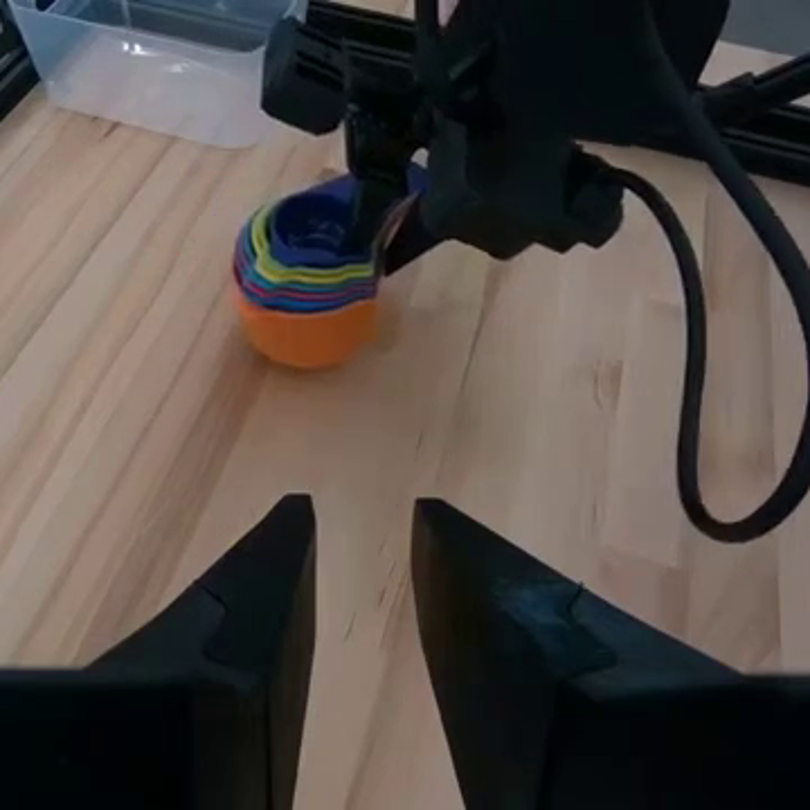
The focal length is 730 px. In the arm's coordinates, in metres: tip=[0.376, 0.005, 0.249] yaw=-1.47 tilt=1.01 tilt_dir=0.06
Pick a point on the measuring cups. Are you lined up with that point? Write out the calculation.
Measuring cups: at (307, 284)
Spot straight below the gripper: below the picture
Error right in the picture ~ -0.003 m
Error up in the picture ~ 0.226 m
Picture right, in the arm's axes = (cos(yaw), sin(yaw)) = (cos(-1.47), sin(-1.47)) = (0.101, -0.995)
Picture up, in the arm's axes = (-sin(yaw), cos(yaw)) = (0.995, 0.101)
Move = error right * picture right + error up * picture up = -0.003 * (0.101, -0.995) + 0.226 * (0.995, 0.101) = (0.225, 0.026) m
Goal = tip + move = (0.376, 0.005) + (0.225, 0.026) = (0.601, 0.031) m
Length of the move = sqrt(0.225**2 + 0.026**2) = 0.226 m
Lined up (within 0.02 m)? 0.226 >= 0.02, so no
